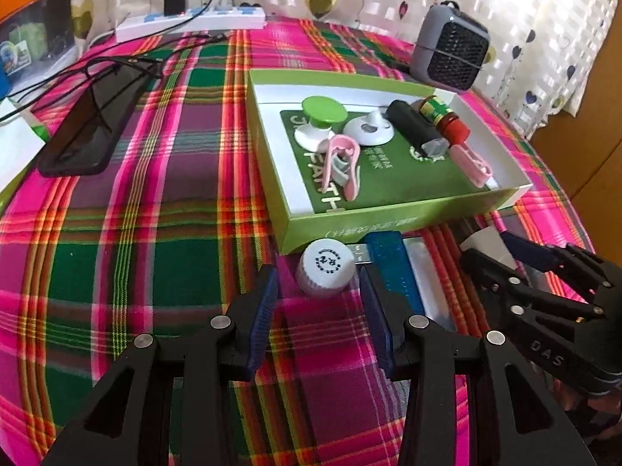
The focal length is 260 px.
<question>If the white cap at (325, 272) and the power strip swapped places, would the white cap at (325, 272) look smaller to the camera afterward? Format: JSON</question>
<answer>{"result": "yes"}</answer>
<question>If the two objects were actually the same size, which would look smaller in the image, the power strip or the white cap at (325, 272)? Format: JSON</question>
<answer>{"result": "the power strip"}</answer>
